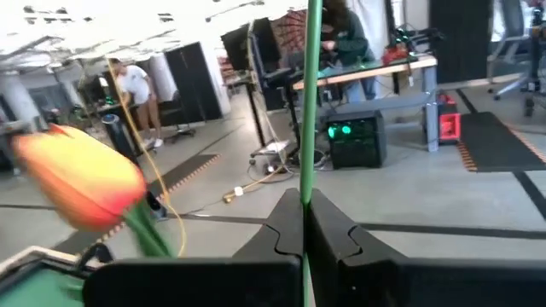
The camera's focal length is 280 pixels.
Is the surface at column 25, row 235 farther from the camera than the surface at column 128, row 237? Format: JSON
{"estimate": true}

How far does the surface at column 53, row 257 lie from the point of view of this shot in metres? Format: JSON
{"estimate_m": 0.62}

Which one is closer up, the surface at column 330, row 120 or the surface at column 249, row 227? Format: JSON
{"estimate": "surface at column 249, row 227"}

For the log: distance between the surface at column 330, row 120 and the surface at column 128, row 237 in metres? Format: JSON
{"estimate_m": 2.14}

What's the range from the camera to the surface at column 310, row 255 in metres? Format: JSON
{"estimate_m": 0.09}

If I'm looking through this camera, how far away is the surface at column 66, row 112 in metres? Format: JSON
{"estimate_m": 5.05}

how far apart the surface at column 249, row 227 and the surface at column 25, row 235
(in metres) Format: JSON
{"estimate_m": 2.62}

